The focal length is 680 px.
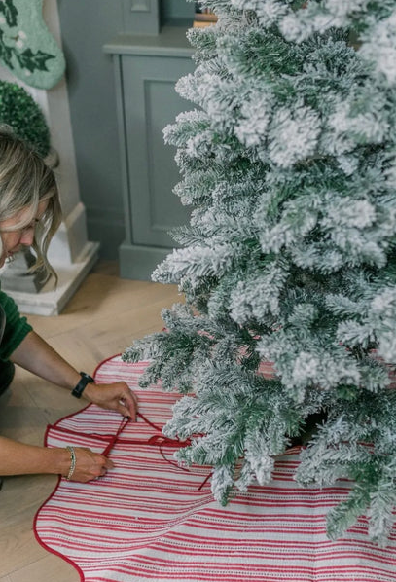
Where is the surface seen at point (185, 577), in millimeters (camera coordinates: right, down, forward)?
(-25, 559, 1312)

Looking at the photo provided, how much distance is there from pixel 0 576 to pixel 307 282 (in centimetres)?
87

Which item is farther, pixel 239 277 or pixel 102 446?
pixel 102 446

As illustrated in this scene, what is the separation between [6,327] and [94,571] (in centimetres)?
64

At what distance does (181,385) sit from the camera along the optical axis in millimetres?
1390

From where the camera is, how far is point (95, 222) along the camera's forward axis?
2.54 meters

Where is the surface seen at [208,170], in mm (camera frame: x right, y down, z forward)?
(19, -215, 1226)

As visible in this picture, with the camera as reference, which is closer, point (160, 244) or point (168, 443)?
point (168, 443)

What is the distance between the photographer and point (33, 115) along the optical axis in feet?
6.62

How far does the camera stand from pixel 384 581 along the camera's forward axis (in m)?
1.23

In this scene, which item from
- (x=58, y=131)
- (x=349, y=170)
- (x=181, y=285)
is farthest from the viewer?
(x=58, y=131)

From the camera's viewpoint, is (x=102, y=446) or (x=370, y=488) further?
(x=102, y=446)

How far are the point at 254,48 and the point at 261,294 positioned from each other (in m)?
0.37

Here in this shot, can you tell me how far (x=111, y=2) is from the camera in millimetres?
2111

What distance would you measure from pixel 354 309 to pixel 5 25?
1.46 m

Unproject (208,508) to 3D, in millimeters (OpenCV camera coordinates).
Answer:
(23, 461, 1429)

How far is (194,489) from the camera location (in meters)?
1.55

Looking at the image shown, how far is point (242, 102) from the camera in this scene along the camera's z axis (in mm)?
982

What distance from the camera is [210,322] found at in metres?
1.42

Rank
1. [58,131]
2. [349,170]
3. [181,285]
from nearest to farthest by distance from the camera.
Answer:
[349,170] → [181,285] → [58,131]

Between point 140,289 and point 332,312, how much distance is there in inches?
51.6

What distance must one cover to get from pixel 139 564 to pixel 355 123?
0.94 m

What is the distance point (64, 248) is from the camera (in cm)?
237
